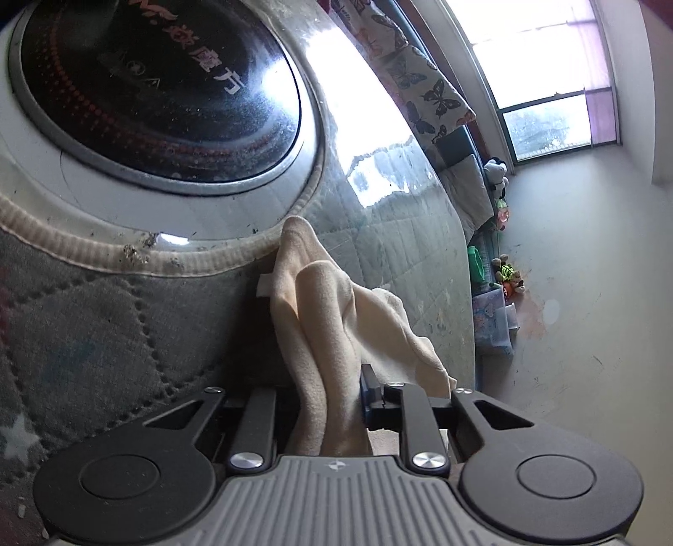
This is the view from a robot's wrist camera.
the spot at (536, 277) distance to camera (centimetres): 210.3
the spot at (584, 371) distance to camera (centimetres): 157.0
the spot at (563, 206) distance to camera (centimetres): 218.3
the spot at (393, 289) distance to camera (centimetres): 28.9
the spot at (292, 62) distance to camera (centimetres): 23.1
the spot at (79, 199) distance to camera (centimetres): 8.5
